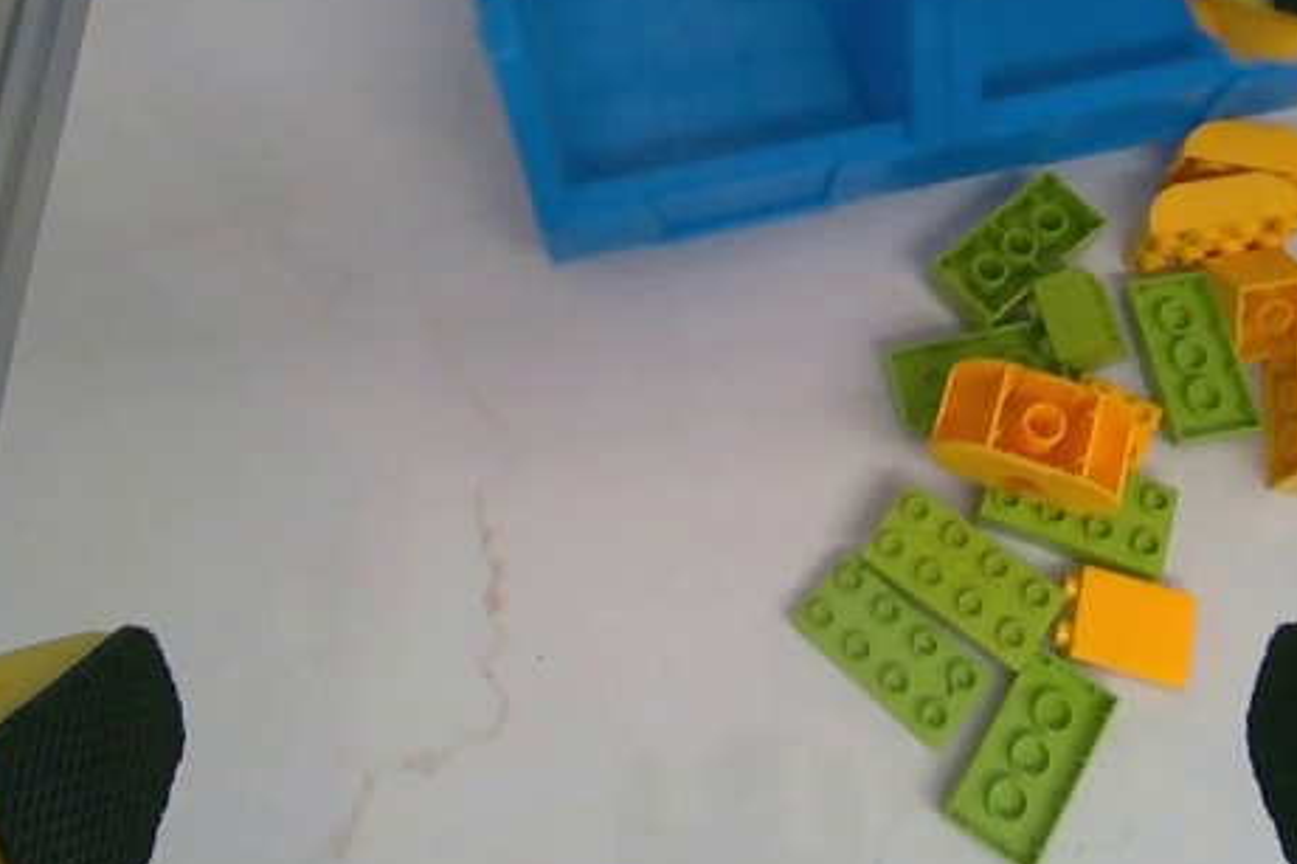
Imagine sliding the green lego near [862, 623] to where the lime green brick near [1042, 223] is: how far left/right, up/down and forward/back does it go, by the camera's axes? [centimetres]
Right 8.0 cm, up 14.0 cm, forward 5.6 cm.
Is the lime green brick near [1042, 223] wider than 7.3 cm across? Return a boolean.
False
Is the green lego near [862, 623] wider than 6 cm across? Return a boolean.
False
